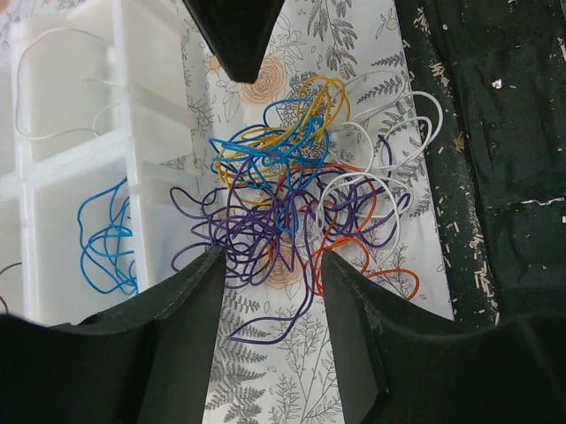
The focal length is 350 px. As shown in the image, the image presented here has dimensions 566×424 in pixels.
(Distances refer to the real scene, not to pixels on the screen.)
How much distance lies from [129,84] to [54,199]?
0.391ft

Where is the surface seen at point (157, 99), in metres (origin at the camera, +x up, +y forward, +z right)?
(0.087, 0.258, -0.088)

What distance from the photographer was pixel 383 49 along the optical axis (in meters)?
0.241

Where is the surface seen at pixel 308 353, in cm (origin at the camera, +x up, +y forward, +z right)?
(-10.0, 25.0, 2.3)

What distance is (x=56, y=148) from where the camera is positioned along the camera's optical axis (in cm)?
28.6

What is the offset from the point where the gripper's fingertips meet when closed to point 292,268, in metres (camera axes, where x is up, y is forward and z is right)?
(-0.021, 0.108, 0.013)

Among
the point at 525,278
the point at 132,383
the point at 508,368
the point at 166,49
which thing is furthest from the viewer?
the point at 166,49

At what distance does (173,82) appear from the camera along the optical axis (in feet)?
0.957

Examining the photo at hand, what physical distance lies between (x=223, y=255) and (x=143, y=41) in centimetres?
20.2

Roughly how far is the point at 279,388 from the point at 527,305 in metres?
0.174

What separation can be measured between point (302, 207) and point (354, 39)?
12.8 cm

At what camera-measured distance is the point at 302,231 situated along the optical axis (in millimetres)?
258

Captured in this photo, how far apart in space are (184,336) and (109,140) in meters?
0.195

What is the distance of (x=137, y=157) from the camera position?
227 millimetres

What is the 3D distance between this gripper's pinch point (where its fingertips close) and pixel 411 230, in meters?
0.119

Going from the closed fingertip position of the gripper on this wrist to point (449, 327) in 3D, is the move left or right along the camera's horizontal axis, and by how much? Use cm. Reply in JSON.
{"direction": "right", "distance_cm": 3.6}

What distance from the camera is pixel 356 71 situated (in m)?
0.248

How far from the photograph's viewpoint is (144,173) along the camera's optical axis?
0.228 m

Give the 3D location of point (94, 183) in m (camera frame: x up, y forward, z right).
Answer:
(0.025, 0.273, -0.144)

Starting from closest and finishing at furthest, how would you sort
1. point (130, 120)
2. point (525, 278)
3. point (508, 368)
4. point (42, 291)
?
point (508, 368)
point (525, 278)
point (130, 120)
point (42, 291)

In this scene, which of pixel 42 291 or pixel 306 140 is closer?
pixel 306 140

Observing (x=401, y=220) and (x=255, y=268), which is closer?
(x=401, y=220)

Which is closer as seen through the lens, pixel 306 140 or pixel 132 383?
pixel 132 383

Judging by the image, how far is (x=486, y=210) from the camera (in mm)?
214

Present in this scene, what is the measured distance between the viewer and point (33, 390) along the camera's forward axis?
0.123 feet

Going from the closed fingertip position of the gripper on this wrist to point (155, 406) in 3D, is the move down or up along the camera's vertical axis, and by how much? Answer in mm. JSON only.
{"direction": "down", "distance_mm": 21}

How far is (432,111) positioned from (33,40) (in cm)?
32.6
